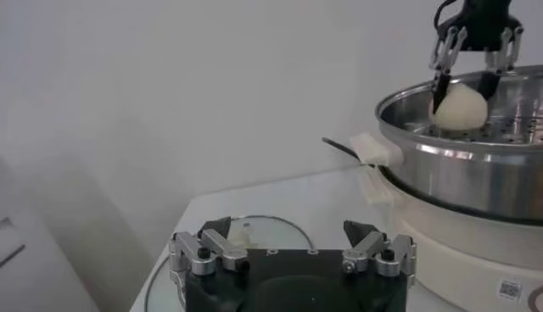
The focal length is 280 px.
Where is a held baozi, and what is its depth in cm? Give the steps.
Position in the image: (458, 108)
Edge pixels: (458, 83), (458, 130)
Size in the image = 130 - 83 = 47 px
Actual size ≈ 6.8 cm
Distance = focal length × actual size / size in the image = 280 × 6.8 / 47 = 40.5 cm
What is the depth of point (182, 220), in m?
0.623
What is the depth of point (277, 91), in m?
0.599
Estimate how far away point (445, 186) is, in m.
0.264
